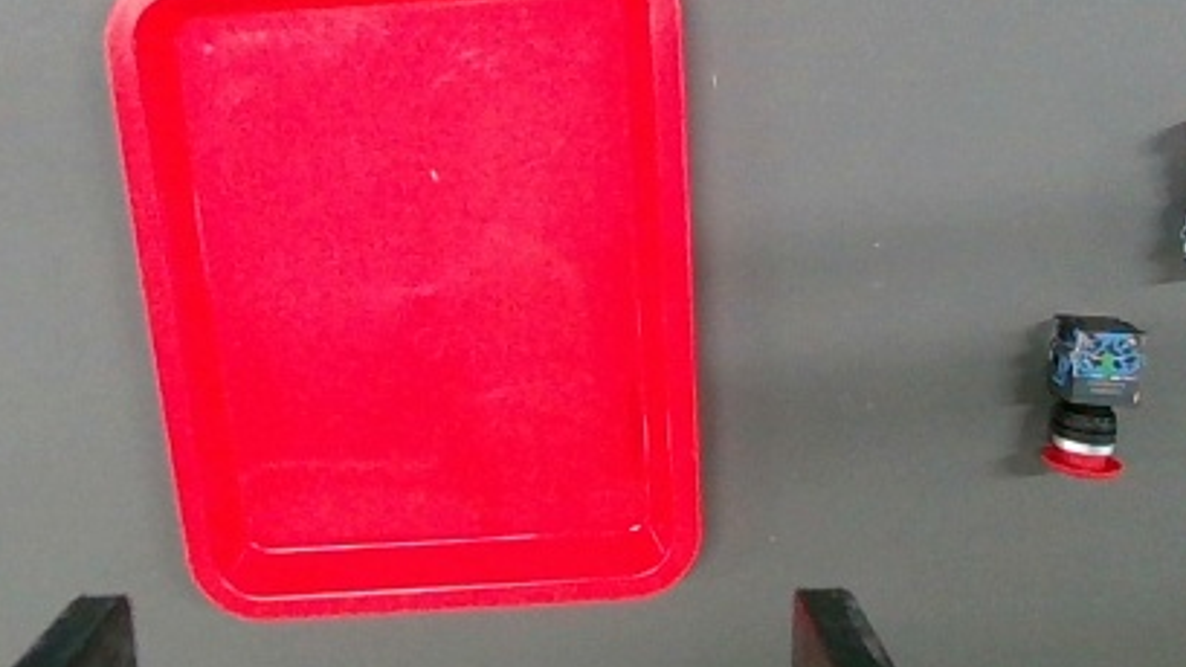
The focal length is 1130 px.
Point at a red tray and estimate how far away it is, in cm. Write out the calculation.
Location: (404, 163)
Edge pixels: (147, 299), (687, 259)
Apparent size = sqrt((687 - 147)^2 + (299 - 259)^2) = 541 px
True size ≈ 26.5 cm
Depth = focal length * true size / apparent size = 1130 * 26.5 / 541 = 55.4 cm
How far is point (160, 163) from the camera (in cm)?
53.8
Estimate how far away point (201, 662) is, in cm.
62.3
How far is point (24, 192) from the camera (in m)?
0.559
